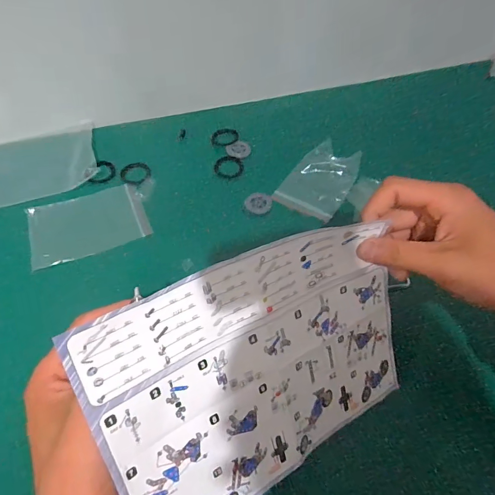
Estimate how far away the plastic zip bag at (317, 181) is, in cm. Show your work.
Endpoints: (330, 139), (290, 209)
Physical size ~ 10.0 cm
Size in pixels = sqrt((330 - 290)**2 + (209 - 139)**2) = 81 px
Focal length ~ 360 px
Depth = focal length * physical size / size in pixels = 360 * 10.0 / 81 = 44.4 cm
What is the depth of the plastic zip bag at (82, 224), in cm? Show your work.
Endpoints: (31, 269), (153, 180)
Physical size ~ 17.4 cm
Size in pixels = sqrt((153 - 31)**2 + (269 - 180)**2) = 151 px
Depth = focal length * physical size / size in pixels = 360 * 17.4 / 151 = 41.5 cm
